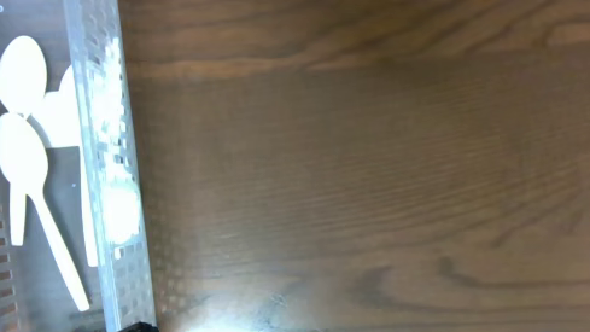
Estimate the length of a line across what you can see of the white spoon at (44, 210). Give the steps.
Actual span: about 16.9 cm
Edge pixels: (3, 114), (86, 308)
Apparent span = sqrt((86 - 3)^2 + (308 - 114)^2) = 211 px
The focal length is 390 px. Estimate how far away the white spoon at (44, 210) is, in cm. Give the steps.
Depth = focal length * actual span / apparent span = 390 * 16.9 / 211 = 31.2 cm
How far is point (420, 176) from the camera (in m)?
0.354
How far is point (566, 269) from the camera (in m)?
0.372
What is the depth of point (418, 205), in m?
0.355
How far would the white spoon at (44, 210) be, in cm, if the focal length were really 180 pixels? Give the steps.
Depth = focal length * actual span / apparent span = 180 * 16.9 / 211 = 14.4 cm
